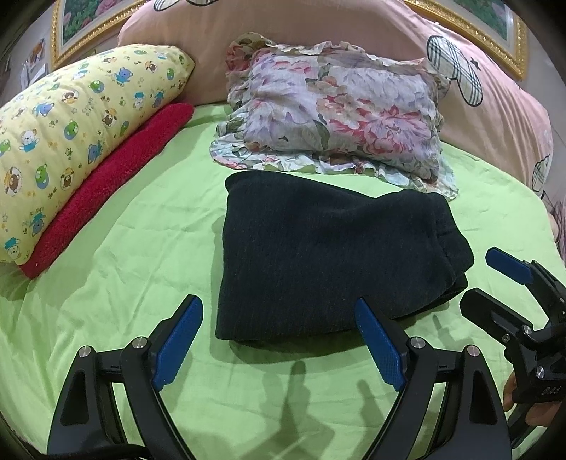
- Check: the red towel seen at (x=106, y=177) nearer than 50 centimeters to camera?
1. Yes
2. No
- 1
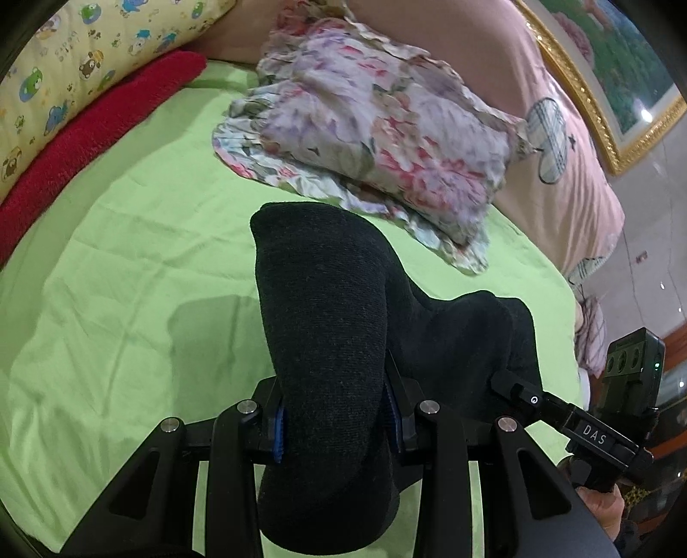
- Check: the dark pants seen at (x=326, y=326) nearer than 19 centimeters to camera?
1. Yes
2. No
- 1
